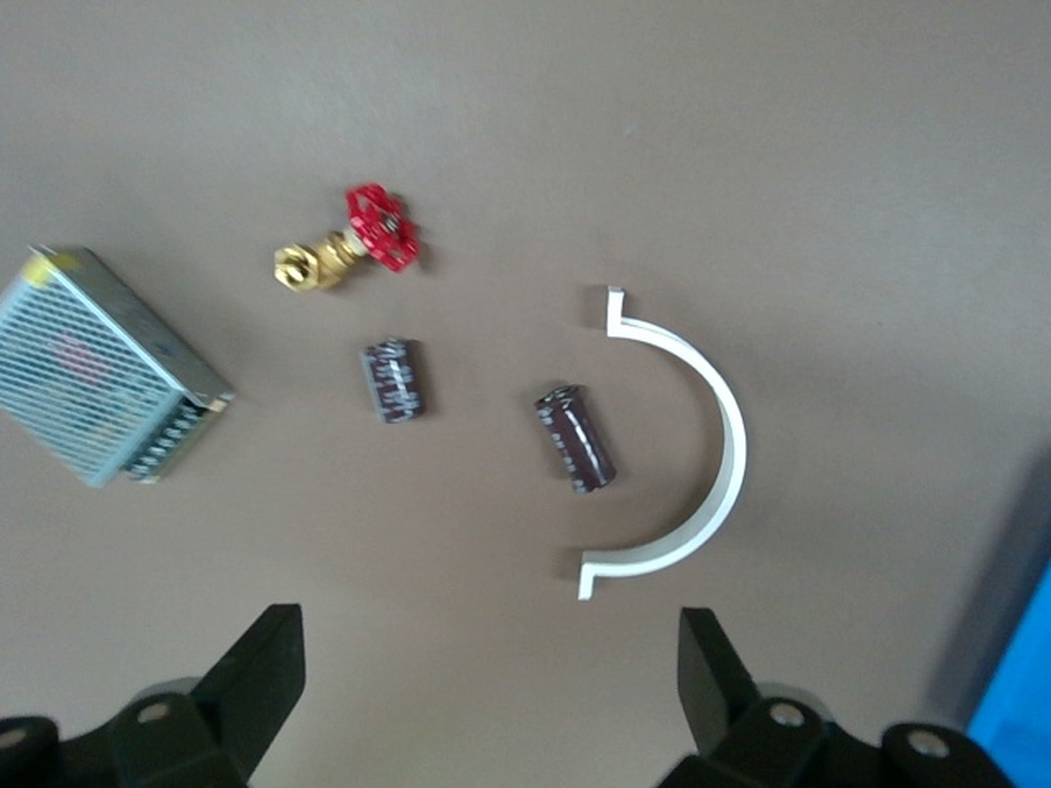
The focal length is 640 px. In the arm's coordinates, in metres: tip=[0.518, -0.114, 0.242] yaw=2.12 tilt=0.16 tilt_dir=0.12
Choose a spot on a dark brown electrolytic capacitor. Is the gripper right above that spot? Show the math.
Dark brown electrolytic capacitor: pixel (564, 414)
Going straight down, the gripper lands at: (539, 415)
Offset right in the picture ≈ 0.015 m
Offset up in the picture ≈ 0.000 m
Picture right, in the arm's axes = (cos(yaw), sin(yaw)) = (cos(2.12), sin(2.12)) = (-0.522, 0.853)
Picture up, in the arm's axes = (-sin(yaw), cos(yaw)) = (-0.853, -0.522)
Move = offset right × picture right + offset up × picture up = 0.015 × (-0.522, 0.853) + 0.000 × (-0.853, -0.522) = (-0.008, 0.013) m
New position = tip + move = (0.518, -0.114) + (-0.008, 0.013) = (0.510, -0.101) m
Distance to move = √((-0.008)² + 0.013²) = 0.015 m
Lined up (within 0.02 m)? 0.015 < 0.02, so yes
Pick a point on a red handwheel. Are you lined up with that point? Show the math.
Red handwheel: pixel (381, 225)
Going straight down, the gripper lands at: (539, 415)
Offset right in the picture ≈ -0.083 m
Offset up in the picture ≈ 0.112 m
Picture right, in the arm's axes = (cos(yaw), sin(yaw)) = (cos(2.12), sin(2.12)) = (-0.522, 0.853)
Picture up, in the arm's axes = (-sin(yaw), cos(yaw)) = (-0.853, -0.522)
Move = offset right × picture right + offset up × picture up = -0.083 × (-0.522, 0.853) + 0.112 × (-0.853, -0.522) = (-0.052, -0.129) m
New position = tip + move = (0.518, -0.114) + (-0.052, -0.129) = (0.466, -0.243) m
Distance to move = √((-0.052)² + (-0.129)²) = 0.139 m
Lined up (within 0.02 m)? 0.139 ≥ 0.02, so no
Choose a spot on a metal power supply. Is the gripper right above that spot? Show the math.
Metal power supply: pixel (100, 378)
Going straight down, the gripper lands at: (539, 415)
Offset right in the picture ≈ -0.268 m
Offset up in the picture ≈ 0.026 m
Picture right, in the arm's axes = (cos(yaw), sin(yaw)) = (cos(2.12), sin(2.12)) = (-0.522, 0.853)
Picture up, in the arm's axes = (-sin(yaw), cos(yaw)) = (-0.853, -0.522)
Move = offset right × picture right + offset up × picture up = -0.268 × (-0.522, 0.853) + 0.026 × (-0.853, -0.522) = (0.118, -0.242) m
New position = tip + move = (0.518, -0.114) + (0.118, -0.242) = (0.636, -0.356) m
Distance to move = √(0.118² + (-0.242)²) = 0.269 m
Lined up (within 0.02 m)? 0.269 ≥ 0.02, so no
